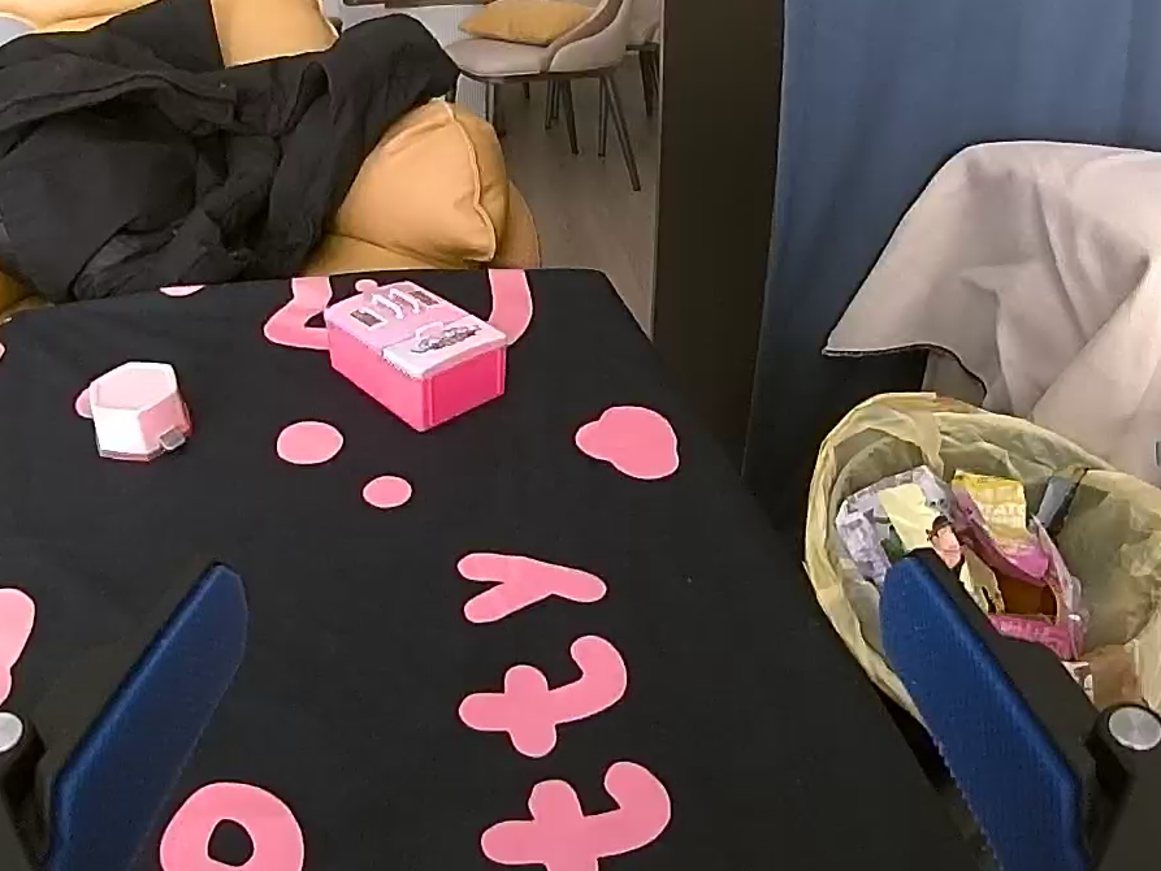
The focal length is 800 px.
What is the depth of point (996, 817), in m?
0.068
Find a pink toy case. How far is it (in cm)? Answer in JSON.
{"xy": [404, 343], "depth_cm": 49.1}
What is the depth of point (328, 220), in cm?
76.5
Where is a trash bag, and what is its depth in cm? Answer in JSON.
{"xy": [1134, 549], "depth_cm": 37.4}
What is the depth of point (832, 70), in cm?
57.3
